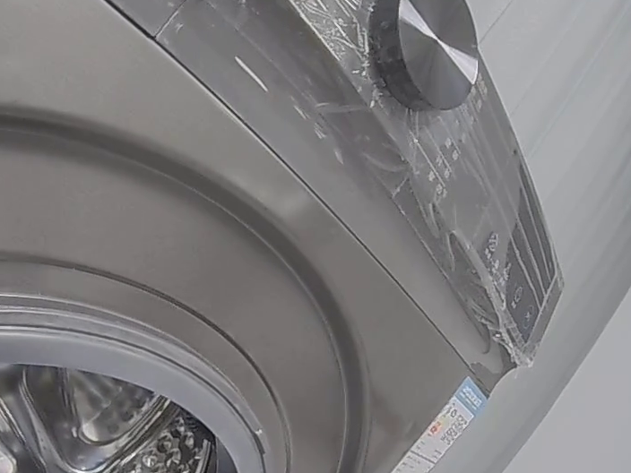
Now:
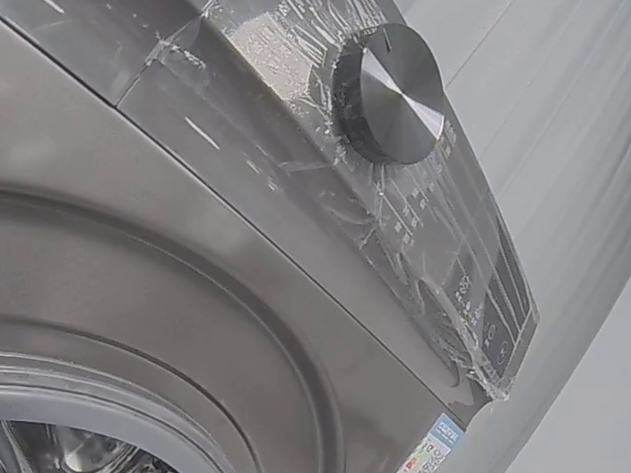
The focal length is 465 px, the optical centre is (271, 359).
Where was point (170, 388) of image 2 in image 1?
[200, 337]
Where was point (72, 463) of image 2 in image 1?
[89, 433]
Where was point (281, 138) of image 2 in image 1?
[319, 77]
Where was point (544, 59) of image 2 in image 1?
[563, 34]
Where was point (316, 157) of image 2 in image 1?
[353, 98]
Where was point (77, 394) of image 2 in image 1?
[106, 339]
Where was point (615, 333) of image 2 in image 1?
out of view
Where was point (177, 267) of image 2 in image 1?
[210, 209]
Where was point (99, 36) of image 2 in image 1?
out of view
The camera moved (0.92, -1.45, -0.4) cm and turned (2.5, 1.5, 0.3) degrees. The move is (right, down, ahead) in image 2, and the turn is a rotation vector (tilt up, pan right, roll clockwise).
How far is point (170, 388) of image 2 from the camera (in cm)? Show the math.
Match in image 1: (200, 337)
Lens distortion: small
With the camera's turn undone = (200, 337) rotated by (-2.5, -1.5, -0.3) degrees = (188, 358)
Parallax in y = 358 - 388 = -30 px
Pixels from centre = 358 - 359 = -1 px
Depth = (focal length * move down - pixels from centre * move ahead) / parallax = (465 * (-1.45) - (-1) * (-0.4)) / (-30) = (-674.25 - 0.4) / (-30) = -674.65 / (-30) = 22.5 cm
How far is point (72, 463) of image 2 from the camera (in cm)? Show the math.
Match in image 1: (89, 433)
Lens distortion: too large to triangulate
Depth by eye: about 55.6 cm
